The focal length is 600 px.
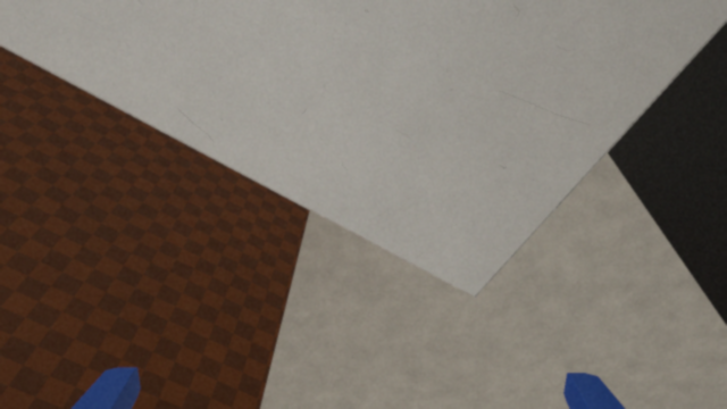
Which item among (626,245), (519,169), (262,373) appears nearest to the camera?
(519,169)

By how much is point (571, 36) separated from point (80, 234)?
56.4 centimetres

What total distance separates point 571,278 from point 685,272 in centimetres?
25.6

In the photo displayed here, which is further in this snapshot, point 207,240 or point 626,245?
point 626,245

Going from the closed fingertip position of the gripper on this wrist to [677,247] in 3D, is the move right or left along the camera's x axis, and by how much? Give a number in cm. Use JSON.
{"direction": "right", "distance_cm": 30.2}

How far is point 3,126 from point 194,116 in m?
0.57

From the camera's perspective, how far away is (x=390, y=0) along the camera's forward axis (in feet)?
0.70

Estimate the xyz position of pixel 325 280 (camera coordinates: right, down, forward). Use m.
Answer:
(-0.092, 0.183, 1.466)

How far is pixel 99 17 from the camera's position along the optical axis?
8.70 inches

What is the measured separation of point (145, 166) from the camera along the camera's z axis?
0.78 meters

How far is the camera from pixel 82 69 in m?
0.23

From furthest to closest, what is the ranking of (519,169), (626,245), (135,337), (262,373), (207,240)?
(626,245), (207,240), (262,373), (135,337), (519,169)

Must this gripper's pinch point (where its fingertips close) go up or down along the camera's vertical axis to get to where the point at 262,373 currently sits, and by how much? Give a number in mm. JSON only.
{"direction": "down", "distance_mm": 139}

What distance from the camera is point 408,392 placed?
1.64 m

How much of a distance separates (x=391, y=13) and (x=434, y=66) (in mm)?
25

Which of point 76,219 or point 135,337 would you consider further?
point 76,219

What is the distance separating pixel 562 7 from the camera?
211mm

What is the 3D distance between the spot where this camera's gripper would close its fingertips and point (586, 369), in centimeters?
161.1

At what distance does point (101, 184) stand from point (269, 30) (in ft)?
1.83

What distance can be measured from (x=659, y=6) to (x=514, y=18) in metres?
0.05

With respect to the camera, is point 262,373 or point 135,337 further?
point 262,373

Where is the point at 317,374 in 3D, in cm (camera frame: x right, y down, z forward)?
(-12.4, 45.7, 162.8)

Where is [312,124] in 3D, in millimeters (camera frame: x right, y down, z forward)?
(-20, -31, 238)

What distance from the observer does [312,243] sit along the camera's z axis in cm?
141.4

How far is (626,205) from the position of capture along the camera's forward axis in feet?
4.33

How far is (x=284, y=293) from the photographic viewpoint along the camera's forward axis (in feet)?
2.41

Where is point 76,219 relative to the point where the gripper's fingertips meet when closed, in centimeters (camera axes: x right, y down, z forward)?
(-30.3, -1.8, 52.5)
